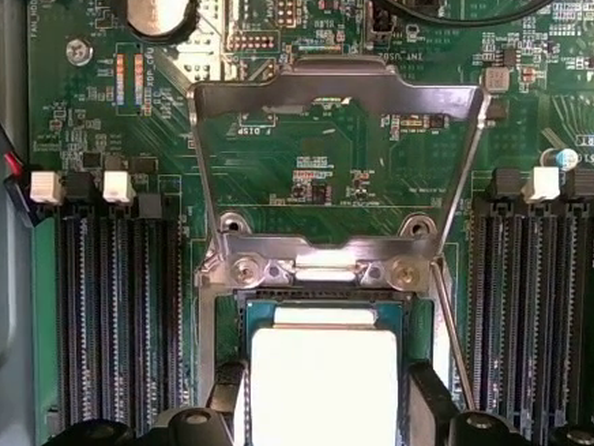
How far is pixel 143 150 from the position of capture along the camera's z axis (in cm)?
16.0

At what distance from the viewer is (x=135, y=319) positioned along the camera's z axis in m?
0.161

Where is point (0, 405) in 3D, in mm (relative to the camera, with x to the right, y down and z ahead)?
(-85, 53, 152)

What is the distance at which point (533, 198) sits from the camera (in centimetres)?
14.2

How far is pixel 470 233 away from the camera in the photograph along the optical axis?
160 mm

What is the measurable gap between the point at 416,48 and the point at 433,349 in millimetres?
89

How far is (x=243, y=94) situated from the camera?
10.6 cm

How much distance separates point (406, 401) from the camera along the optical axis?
15.5 cm

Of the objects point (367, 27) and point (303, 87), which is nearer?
point (303, 87)

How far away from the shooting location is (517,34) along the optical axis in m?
0.155

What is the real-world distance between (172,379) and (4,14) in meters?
0.117

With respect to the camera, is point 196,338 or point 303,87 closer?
point 303,87

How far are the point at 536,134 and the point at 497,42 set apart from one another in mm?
29

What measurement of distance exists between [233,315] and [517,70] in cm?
11.0

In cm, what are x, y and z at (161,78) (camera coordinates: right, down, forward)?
(-4.0, -4.3, 15.8)

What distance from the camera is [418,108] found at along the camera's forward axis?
0.109m

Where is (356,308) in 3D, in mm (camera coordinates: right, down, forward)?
(17, 25, 156)

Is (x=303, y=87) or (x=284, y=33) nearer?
(x=303, y=87)

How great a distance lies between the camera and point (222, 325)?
0.534 feet

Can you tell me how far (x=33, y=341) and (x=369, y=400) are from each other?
0.341ft

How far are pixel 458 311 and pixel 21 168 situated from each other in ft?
0.437
